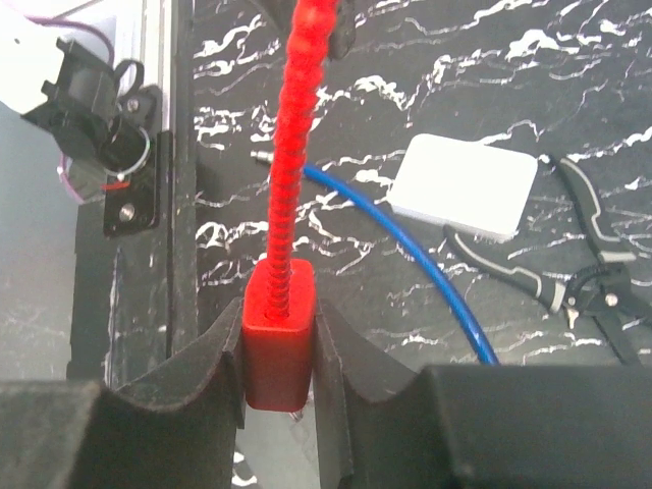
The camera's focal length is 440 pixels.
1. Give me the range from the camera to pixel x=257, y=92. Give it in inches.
19.5 in.
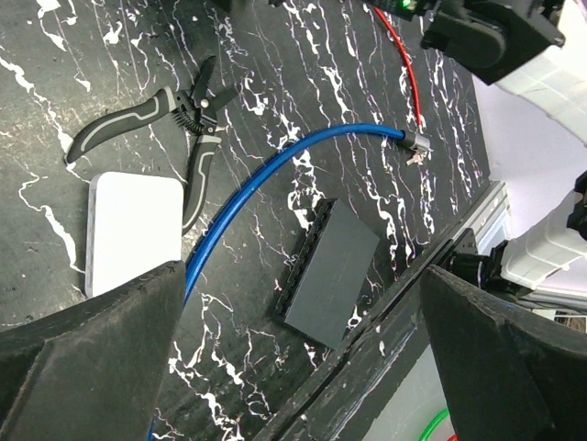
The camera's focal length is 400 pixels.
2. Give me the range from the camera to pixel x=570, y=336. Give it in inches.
3.1 in.
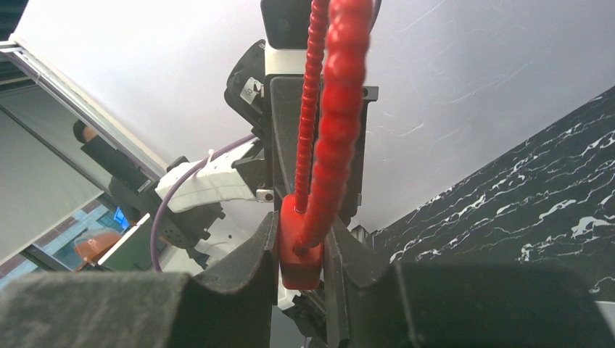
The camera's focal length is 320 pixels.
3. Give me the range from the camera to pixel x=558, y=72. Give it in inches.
24.4 in.
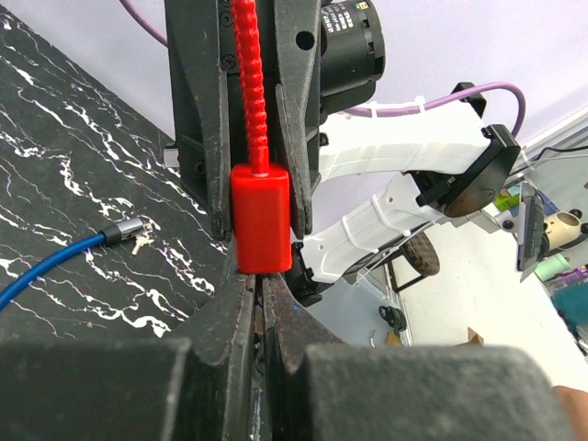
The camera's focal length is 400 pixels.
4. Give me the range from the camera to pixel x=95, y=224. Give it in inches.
20.0 in.
